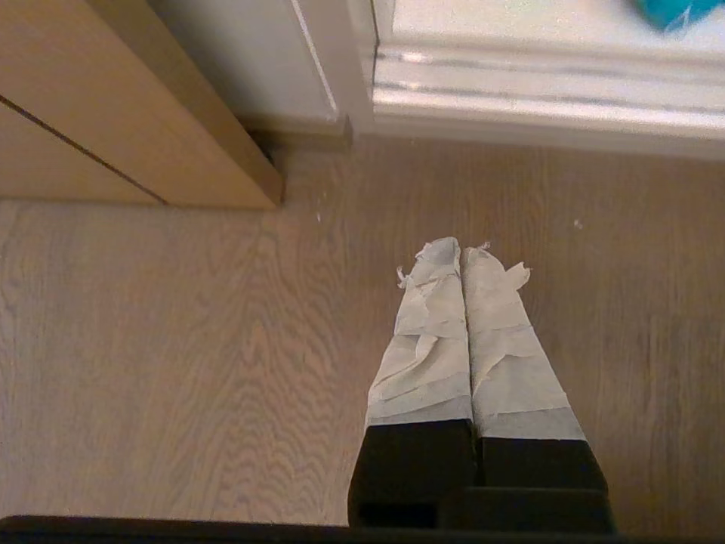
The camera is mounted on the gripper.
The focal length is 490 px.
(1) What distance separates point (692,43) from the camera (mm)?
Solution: 572 millimetres
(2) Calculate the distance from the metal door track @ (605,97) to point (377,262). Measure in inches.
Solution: 13.9 inches
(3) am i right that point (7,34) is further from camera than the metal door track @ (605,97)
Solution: no
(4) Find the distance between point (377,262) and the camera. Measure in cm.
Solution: 64.6 centimetres
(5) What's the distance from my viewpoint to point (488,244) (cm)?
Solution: 62.3 centimetres
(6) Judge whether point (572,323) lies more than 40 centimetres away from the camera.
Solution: yes
